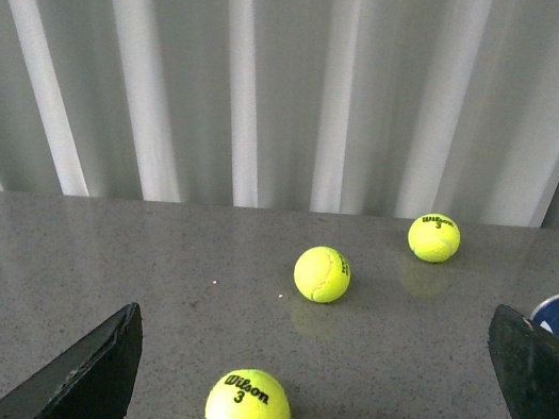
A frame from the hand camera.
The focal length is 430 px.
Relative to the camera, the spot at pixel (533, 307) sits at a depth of 53.0 cm.
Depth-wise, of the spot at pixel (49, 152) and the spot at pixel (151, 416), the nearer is the spot at pixel (151, 416).
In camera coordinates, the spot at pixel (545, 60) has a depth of 59.7 cm.
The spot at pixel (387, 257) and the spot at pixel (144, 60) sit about 44.5 cm from each other.
